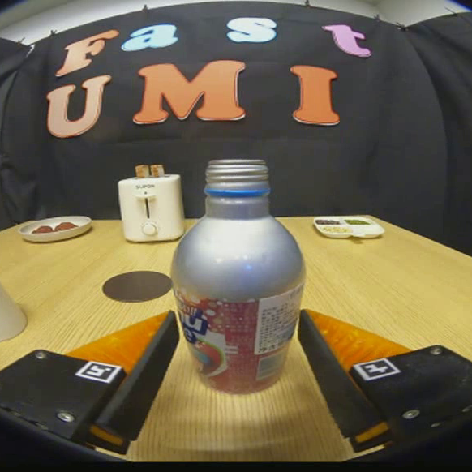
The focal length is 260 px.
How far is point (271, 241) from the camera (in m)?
0.12
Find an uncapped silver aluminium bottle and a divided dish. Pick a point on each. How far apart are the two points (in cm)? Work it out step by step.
Uncapped silver aluminium bottle: pixel (238, 279), depth ≈ 10.7 cm
Divided dish: pixel (349, 226), depth ≈ 59.4 cm
Offset in the image plane ≈ 28.7 cm
Depth offset = 59.4 − 10.7 = 48.7 cm
Total distance = √(offset in the image plane² + depth offset²) = √(28.7² + 48.7²) = 56.5 cm
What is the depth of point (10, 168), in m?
0.75
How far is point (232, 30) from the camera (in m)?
0.65
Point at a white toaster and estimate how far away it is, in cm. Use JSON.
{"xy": [149, 206], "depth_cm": 53.8}
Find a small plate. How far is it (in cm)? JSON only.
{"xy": [54, 229], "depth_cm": 58.2}
